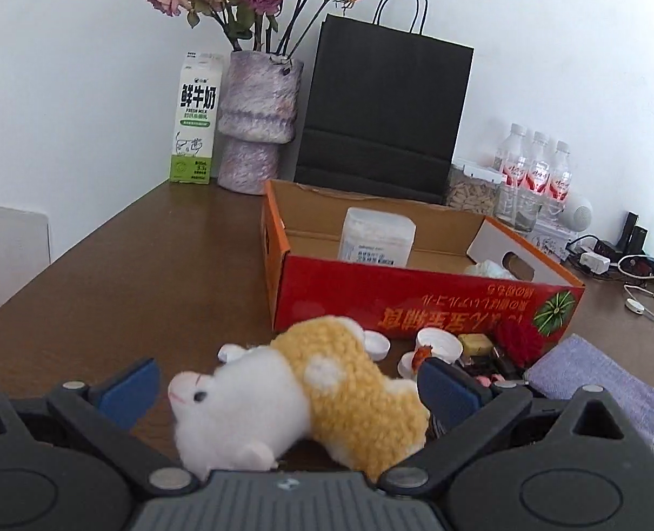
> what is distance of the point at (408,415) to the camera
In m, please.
0.197m
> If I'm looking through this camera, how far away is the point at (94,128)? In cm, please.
72.0cm
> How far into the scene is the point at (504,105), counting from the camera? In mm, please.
720mm
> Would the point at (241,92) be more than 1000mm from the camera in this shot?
nope
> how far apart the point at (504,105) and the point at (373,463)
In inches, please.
29.9in
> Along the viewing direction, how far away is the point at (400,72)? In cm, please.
60.1cm
